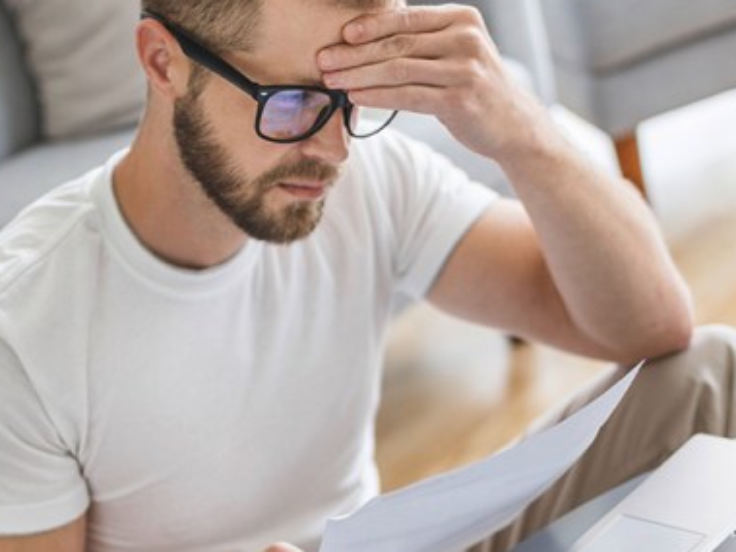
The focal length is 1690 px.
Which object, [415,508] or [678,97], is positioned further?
[678,97]

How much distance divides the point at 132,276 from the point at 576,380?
130 centimetres

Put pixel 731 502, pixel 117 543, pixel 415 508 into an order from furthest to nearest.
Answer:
pixel 117 543 → pixel 731 502 → pixel 415 508

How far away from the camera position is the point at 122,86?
256 cm

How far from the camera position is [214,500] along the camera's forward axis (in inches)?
54.9

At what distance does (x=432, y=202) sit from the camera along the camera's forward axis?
154 cm

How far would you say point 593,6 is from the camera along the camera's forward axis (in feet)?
8.77

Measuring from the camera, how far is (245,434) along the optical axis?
140 centimetres

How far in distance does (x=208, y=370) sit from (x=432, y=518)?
0.42m

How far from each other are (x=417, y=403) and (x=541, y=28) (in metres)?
0.69

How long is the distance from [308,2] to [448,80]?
0.12 m

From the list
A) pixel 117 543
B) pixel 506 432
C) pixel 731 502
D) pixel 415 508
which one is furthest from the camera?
pixel 506 432

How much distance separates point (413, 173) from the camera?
1.53m

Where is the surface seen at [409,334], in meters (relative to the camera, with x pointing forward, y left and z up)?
(2.82, -0.07, -0.10)

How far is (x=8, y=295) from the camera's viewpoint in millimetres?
1286

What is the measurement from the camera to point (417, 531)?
1008 mm

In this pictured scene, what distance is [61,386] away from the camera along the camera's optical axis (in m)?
1.29

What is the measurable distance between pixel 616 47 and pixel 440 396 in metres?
0.63

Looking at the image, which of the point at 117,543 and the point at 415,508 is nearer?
the point at 415,508

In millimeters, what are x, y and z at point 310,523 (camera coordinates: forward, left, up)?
(1469, 50, -217)

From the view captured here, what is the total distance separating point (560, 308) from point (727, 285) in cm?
123

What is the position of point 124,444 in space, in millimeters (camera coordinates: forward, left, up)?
(1333, 191, -133)

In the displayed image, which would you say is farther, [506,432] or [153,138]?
[506,432]
